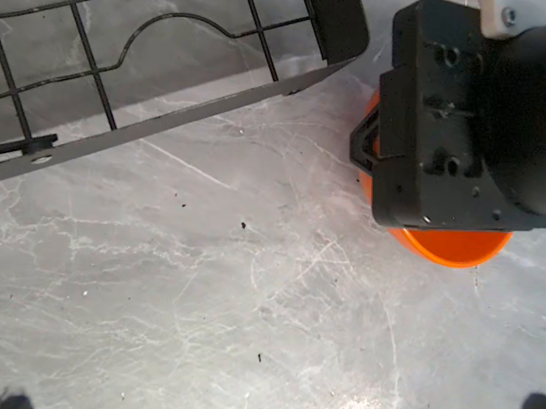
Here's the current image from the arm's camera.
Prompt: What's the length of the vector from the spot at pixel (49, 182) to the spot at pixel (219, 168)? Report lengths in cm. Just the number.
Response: 9

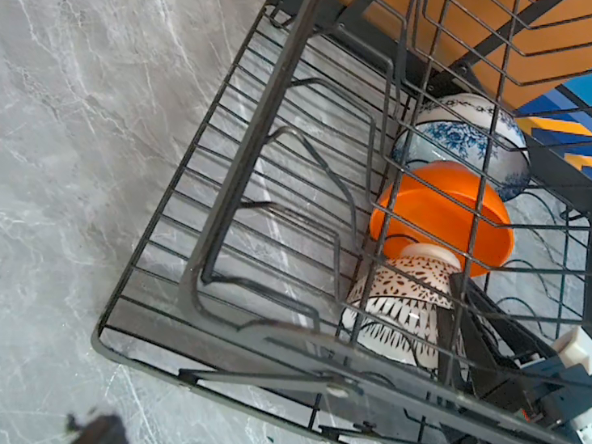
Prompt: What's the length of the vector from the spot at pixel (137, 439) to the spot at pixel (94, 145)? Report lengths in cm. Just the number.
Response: 18

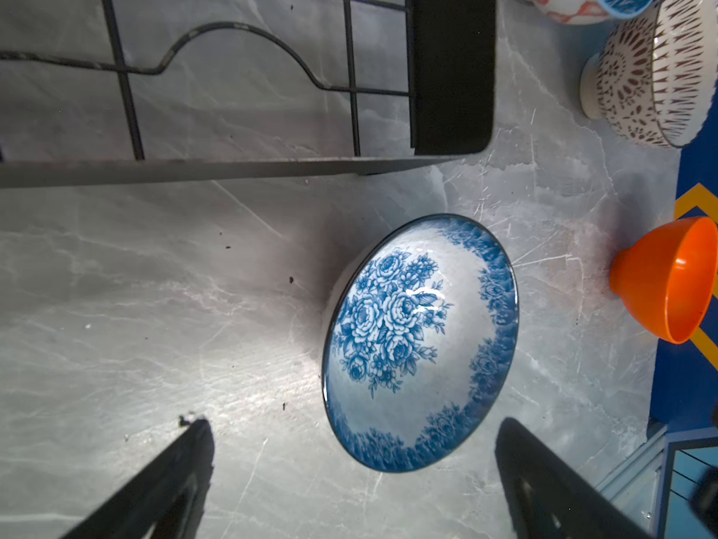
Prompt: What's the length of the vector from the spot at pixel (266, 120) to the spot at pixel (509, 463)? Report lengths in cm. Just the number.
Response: 16

